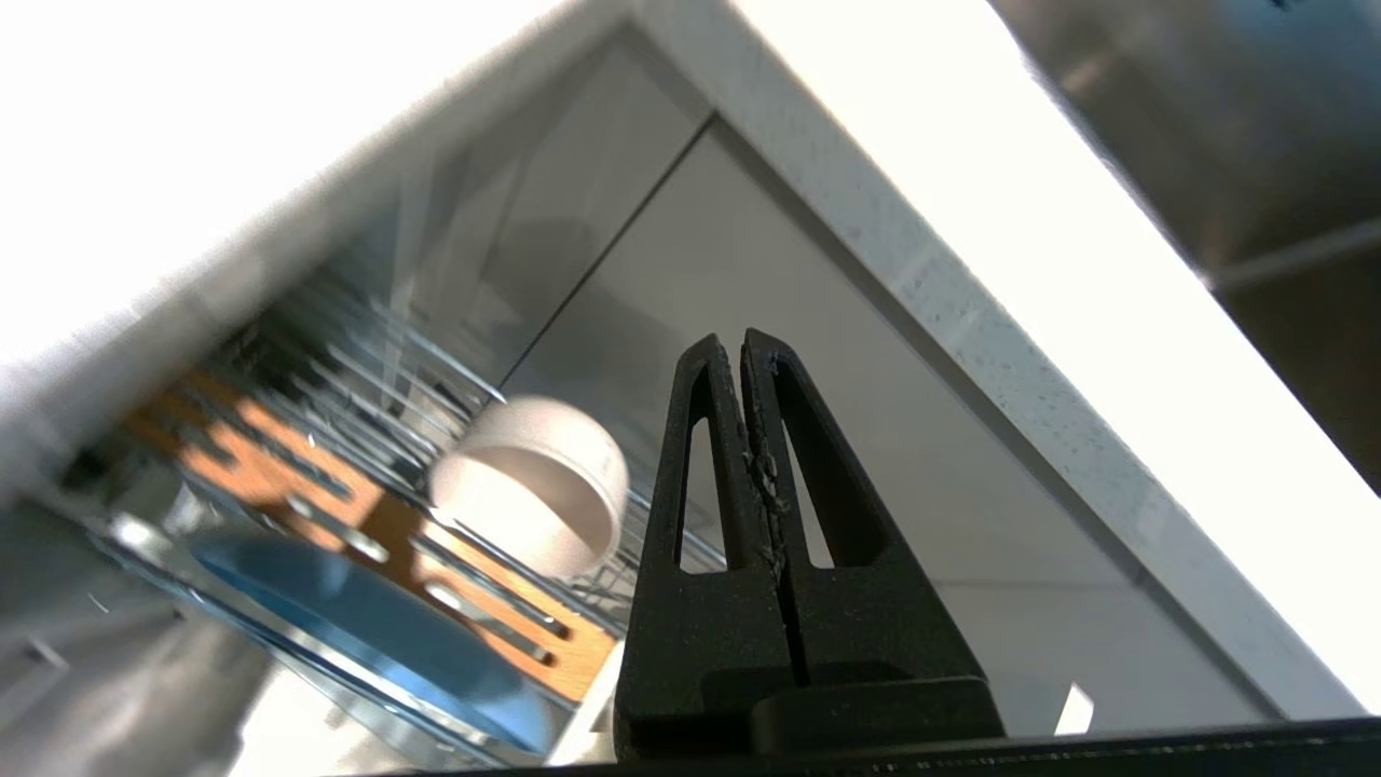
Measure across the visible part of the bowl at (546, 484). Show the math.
Real span ≈ 11.2 cm
Endpoints: (465, 435), (622, 530)
Span in the image = √((622 − 465)² + (530 − 435)²) = 184 px
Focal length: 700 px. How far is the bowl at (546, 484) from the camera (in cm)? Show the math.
Distance = focal length × real span / span in the image = 700 × 11.2 / 184 = 42.6 cm
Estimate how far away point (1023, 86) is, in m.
0.282
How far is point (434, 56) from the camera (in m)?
0.193
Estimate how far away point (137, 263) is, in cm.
15.8
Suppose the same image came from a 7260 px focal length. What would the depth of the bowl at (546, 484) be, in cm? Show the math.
Distance = focal length × real span / span in the image = 7260 × 11.2 / 184 = 441.9 cm
